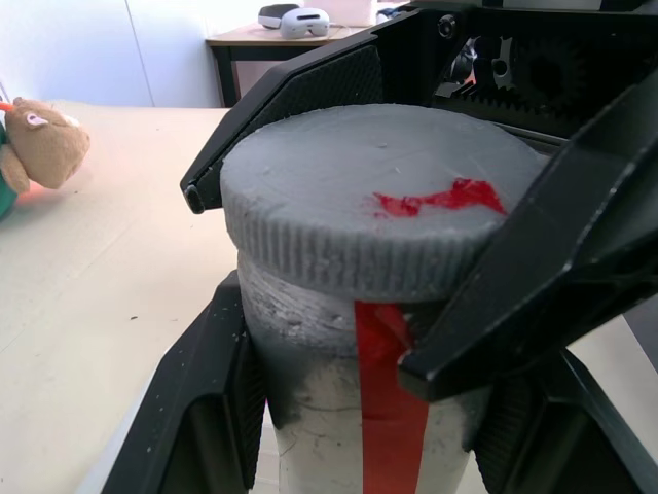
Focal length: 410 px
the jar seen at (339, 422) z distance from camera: 65 mm
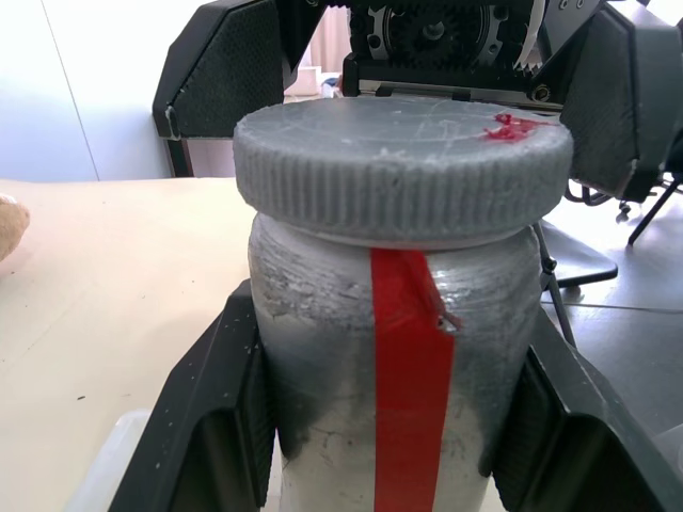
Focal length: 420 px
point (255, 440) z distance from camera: 65 mm
